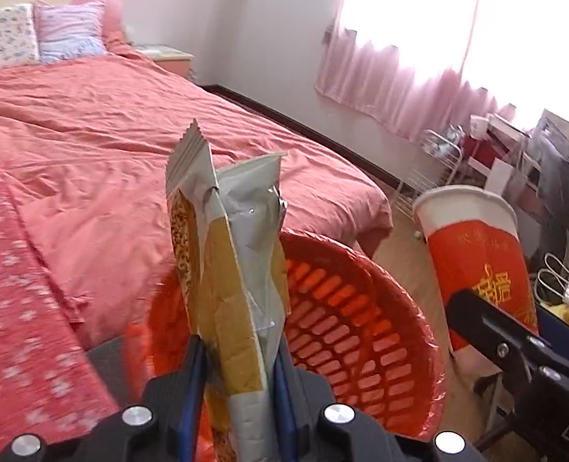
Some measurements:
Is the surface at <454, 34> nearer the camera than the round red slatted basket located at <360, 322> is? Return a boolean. false
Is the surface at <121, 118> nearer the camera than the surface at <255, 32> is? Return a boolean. true
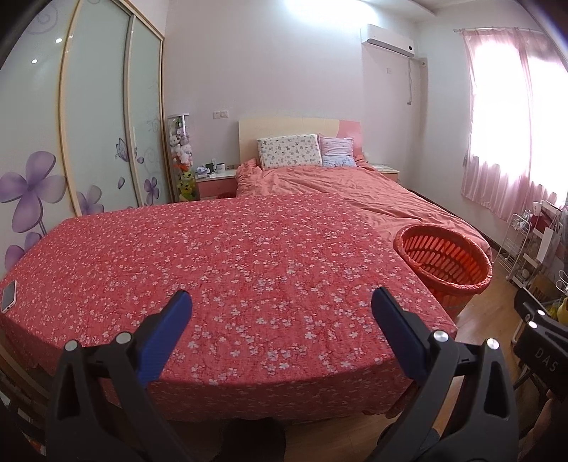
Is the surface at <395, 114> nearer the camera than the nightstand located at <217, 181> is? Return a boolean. false
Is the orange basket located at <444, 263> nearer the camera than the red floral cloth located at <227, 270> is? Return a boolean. false
